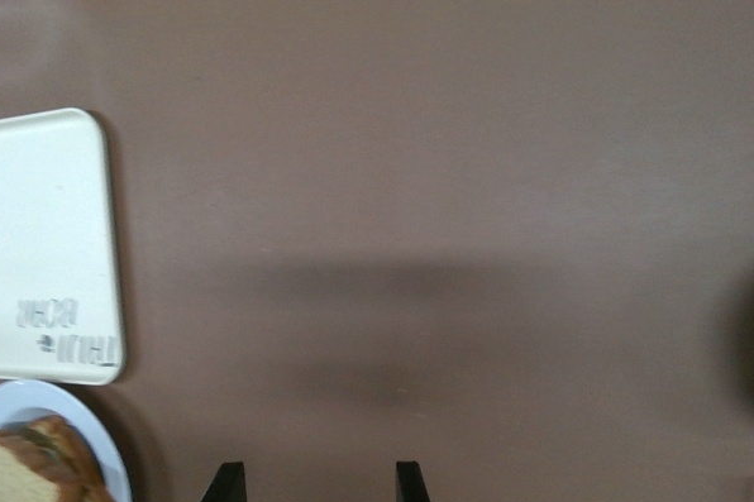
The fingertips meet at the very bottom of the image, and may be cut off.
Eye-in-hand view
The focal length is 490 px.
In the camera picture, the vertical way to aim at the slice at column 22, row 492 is down.
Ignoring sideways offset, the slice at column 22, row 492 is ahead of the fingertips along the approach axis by 26.9 centimeters.
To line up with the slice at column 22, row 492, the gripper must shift left.
